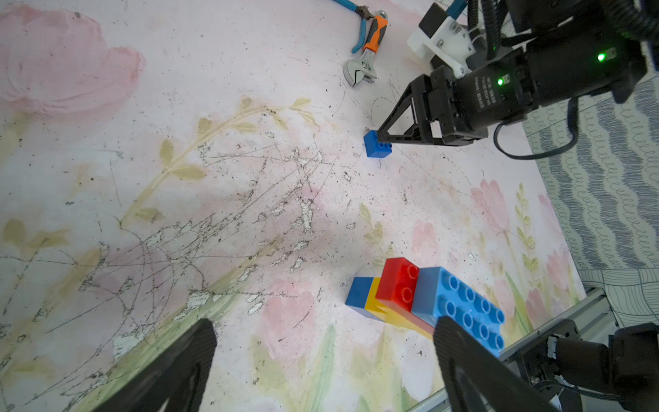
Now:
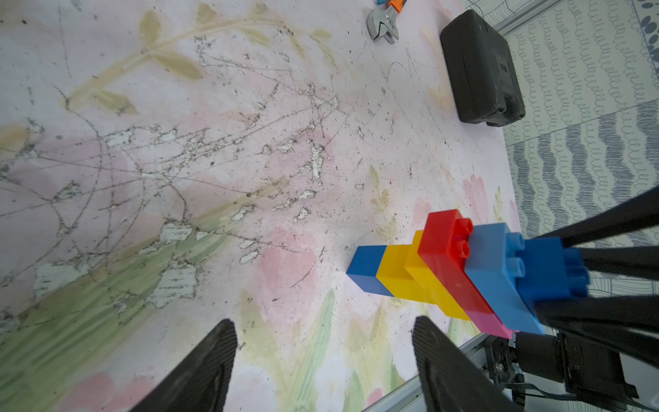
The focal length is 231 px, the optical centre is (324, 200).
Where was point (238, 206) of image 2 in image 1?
[243, 268]
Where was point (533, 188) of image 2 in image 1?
[569, 175]
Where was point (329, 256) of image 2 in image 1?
[326, 295]
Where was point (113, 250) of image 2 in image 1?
[157, 320]
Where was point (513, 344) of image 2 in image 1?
[553, 355]
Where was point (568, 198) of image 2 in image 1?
[612, 181]
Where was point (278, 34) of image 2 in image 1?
[262, 118]
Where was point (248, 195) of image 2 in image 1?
[250, 258]
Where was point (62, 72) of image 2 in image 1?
[116, 204]
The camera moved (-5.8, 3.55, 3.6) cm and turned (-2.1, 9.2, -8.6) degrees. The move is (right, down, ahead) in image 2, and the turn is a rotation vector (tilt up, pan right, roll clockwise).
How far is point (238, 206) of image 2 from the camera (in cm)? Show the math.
Same point in image 1: (243, 268)
Lens distortion: small
Without the rotation = (243, 268) rotated by (2.1, -9.2, 8.6) degrees = (190, 247)
Shift in x = 190 - 238 = -48 px
Pixels from centre = 190 - 324 = -134 px
Depth = (focal length × move right - pixels from centre × move ahead) / shift = (231 × (-5.8) - (-134) × 3.6) / (-48) = (-1339.8 - (-482.4)) / (-48) = -857.4 / (-48) = 17.9 cm
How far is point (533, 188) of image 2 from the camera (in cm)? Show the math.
Same point in image 1: (569, 175)
Lens distortion: small
Without the rotation = (569, 175) rotated by (2.1, -9.2, 8.6) degrees = (503, 200)
Shift in x = 503 - 533 = -30 px
Pixels from centre = 503 - 324 = 179 px
Depth = (focal length × move right - pixels from centre × move ahead) / shift = (231 × (-5.8) - 179 × 3.6) / (-30) = (-1339.8 - 644.4) / (-30) = -1984.2 / (-30) = 66.1 cm
